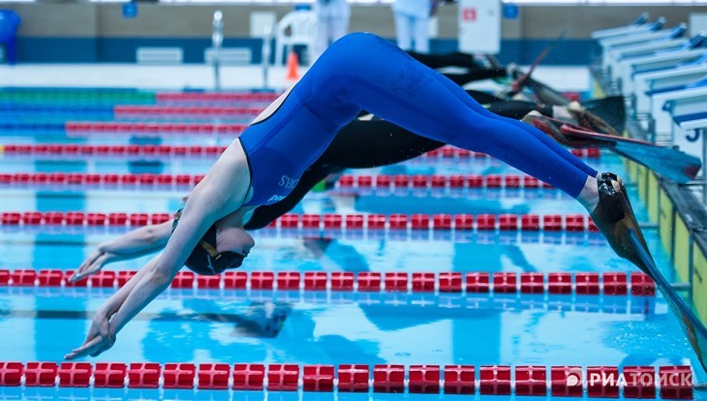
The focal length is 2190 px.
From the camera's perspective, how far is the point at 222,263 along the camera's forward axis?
6430mm

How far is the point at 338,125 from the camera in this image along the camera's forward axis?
651 centimetres

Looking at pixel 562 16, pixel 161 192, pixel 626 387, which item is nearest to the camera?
pixel 626 387

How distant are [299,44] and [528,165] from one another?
86.6ft

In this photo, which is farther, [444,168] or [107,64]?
[107,64]

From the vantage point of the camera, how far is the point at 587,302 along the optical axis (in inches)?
356

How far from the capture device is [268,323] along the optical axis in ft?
27.9

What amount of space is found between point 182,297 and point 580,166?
3350 millimetres

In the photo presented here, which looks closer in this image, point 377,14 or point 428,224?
point 428,224

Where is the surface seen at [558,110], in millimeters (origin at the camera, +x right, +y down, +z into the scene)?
(935, -409, 9971)

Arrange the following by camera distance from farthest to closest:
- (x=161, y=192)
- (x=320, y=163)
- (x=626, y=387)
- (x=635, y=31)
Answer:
(x=635, y=31) → (x=161, y=192) → (x=320, y=163) → (x=626, y=387)

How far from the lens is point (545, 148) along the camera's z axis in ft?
20.3

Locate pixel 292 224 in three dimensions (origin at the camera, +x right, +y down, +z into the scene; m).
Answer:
(-0.33, 0.13, 12.08)

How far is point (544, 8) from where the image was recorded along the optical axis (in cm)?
3354

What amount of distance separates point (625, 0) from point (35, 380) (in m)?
27.7

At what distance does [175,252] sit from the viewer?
6.24 meters

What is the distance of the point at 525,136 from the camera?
6.19m

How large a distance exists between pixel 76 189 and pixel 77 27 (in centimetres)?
2103

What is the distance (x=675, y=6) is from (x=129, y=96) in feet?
36.3

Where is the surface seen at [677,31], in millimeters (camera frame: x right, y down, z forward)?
(2818, -1470, 19010)

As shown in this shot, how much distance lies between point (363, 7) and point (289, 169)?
92.4 feet

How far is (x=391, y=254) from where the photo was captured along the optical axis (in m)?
10.8

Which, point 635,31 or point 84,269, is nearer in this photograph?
point 84,269
